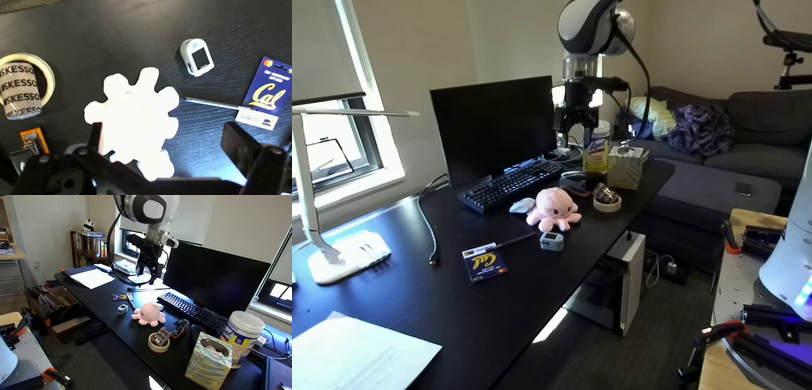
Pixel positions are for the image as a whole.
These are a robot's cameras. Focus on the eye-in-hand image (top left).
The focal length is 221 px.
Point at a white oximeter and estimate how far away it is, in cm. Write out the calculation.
Position in the image: (197, 57)
Edge pixels: (189, 39), (203, 73)
Apparent size = sqrt((203 - 189)**2 + (73 - 39)**2) = 37 px
True size ~ 6.3 cm
Depth = focal length * true size / apparent size = 221 * 6.3 / 37 = 37.6 cm
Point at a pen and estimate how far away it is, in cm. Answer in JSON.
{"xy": [213, 103], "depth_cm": 42.8}
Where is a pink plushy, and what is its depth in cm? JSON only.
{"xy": [136, 120], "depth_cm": 39.9}
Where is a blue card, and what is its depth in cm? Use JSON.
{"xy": [270, 87], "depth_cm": 44.1}
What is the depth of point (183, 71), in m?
0.41
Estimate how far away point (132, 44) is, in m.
0.38
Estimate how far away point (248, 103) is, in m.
0.45
